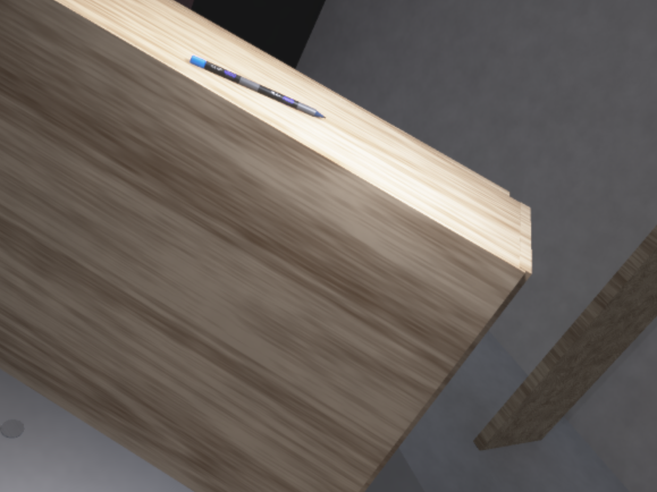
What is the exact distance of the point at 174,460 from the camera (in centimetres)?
69.7

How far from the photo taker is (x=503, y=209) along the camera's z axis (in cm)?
60.4

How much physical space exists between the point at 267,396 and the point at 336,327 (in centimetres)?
11.7

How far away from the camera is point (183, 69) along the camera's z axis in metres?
0.525

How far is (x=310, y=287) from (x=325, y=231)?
0.058 m

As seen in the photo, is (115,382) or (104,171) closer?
(104,171)

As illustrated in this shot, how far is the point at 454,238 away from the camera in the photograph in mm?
502

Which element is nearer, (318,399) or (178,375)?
(318,399)

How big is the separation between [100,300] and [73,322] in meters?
0.051

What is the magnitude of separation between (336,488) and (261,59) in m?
0.458

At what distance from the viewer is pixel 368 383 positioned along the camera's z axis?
1.905 ft

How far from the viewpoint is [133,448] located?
2.326 ft

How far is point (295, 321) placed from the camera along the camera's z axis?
0.578 meters

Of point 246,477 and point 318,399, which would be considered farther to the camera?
point 246,477

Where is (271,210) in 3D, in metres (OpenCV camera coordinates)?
(-0.050, -0.031, 0.540)

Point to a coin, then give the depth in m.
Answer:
(11, 429), 0.668 m

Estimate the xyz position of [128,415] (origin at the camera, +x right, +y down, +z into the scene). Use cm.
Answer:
(-22.4, 19.1, 69.0)

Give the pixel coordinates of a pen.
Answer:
[254, 86]

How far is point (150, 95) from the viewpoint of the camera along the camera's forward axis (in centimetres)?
53.2
